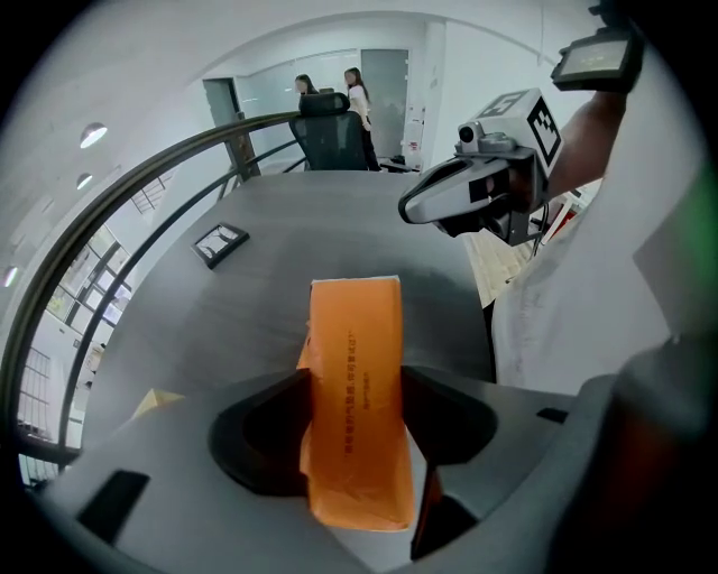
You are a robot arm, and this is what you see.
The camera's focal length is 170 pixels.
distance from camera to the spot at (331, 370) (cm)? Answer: ~9.0 centimeters
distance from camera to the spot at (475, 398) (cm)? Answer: ~4.3 centimeters
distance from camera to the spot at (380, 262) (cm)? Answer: ~30.1 centimeters
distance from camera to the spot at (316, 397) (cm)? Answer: ~8.3 centimeters
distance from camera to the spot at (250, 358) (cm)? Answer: ~20.0 centimeters
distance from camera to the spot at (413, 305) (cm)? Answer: ~24.9 centimeters
